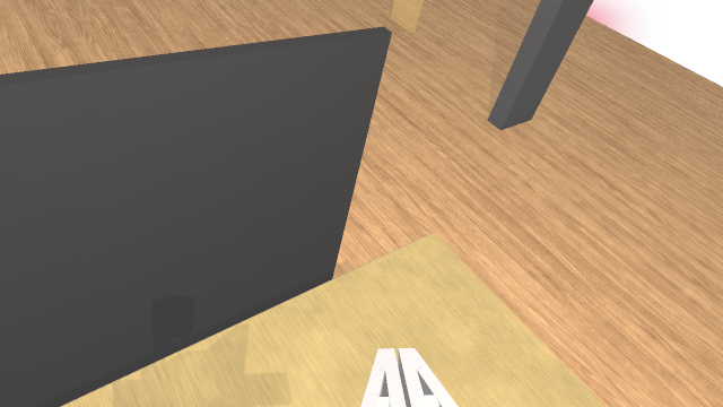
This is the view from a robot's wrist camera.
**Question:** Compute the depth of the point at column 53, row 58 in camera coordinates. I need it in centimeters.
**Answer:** Looks like 225.5 cm.

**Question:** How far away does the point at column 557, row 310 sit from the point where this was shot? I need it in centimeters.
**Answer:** Its depth is about 171.7 cm.

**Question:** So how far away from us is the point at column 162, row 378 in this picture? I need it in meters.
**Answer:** Somewhere near 0.489 m.

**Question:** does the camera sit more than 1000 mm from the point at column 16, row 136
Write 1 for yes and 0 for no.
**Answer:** 0

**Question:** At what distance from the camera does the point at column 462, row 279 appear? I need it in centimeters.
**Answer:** I'd estimate 66.5 cm.

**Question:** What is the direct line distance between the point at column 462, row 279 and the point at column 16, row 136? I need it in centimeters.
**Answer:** About 55.7 cm, straight-line.

